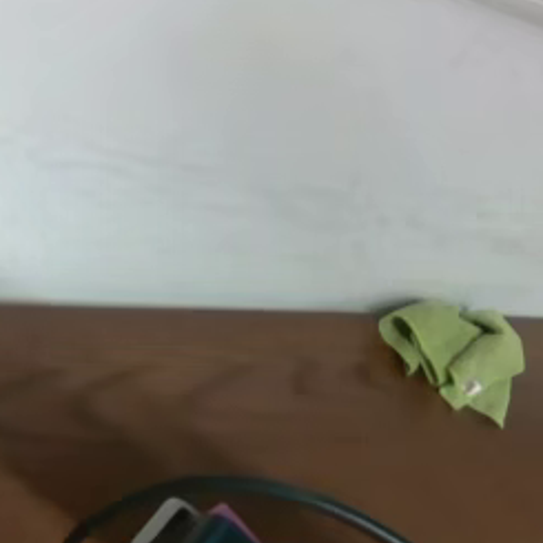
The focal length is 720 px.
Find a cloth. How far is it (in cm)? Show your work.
Pixel: (455, 344)
Edges: (436, 387), (467, 310)
Size in pixels = √((467 - 436)² + (387 - 310)²) = 83 px
True size ≈ 9.8 cm
Distance = focal length × true size / size in pixels = 720 × 9.8 / 83 = 85.0 cm
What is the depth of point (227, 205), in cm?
64.4
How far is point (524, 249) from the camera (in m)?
0.847
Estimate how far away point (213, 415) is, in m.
0.668
